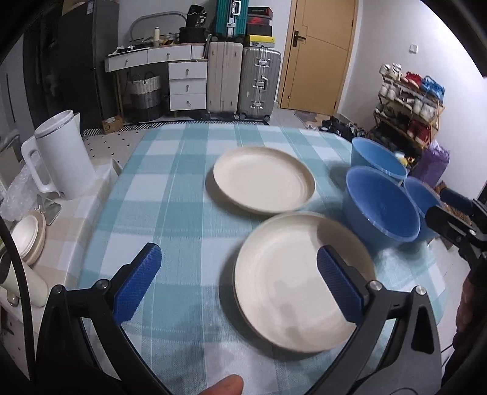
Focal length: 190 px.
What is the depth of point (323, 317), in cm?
20.7
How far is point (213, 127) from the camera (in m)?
0.65
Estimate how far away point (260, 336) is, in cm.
17.6
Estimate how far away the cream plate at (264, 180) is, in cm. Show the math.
Real span ≈ 23.3 cm
Edges: (213, 168), (313, 191)
Span in the image = √((313 − 213)² + (191 − 168)²) = 103 px
Distance = focal length × real span ÷ span in the image = 190 × 23.3 ÷ 103 = 43.0 cm
